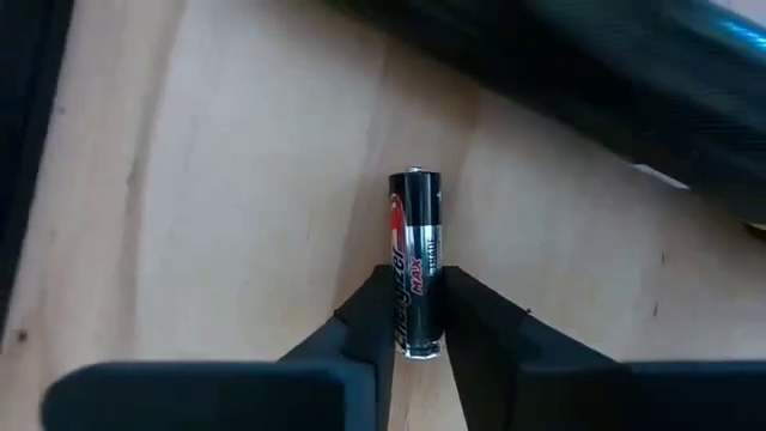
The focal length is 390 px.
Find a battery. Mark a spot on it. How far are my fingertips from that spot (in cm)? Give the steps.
Where the fingertips would meet: pixel (422, 286), depth ≈ 11.0 cm
Battery: pixel (413, 184), depth ≈ 10.0 cm
Forward = object depth - fingertip depth = 10.0 - 11.0 = -1.0 cm
Right of the fingertips ≈ -0.3 cm
Down from the fingertips ≈ -2.8 cm
Distance = √(forward² + right² + down²) = √((-1.0)² + (-0.3)² + (-2.8)²) = 3.0 cm
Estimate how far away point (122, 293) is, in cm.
11.8
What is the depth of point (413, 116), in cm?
11.9
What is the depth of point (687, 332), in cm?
11.6
